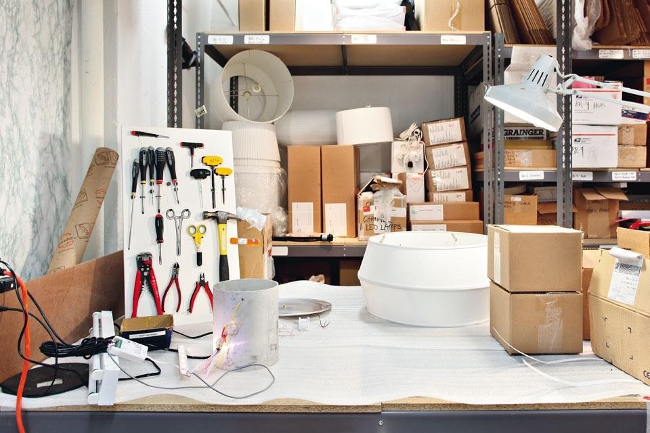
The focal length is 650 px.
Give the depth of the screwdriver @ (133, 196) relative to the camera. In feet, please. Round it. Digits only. 9
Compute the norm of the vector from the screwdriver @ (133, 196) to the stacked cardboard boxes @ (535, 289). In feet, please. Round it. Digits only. 5
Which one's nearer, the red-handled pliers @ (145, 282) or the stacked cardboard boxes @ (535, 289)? stacked cardboard boxes
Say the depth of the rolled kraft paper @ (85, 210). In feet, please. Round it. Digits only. 9
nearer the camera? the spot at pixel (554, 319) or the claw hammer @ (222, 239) spot at pixel (554, 319)
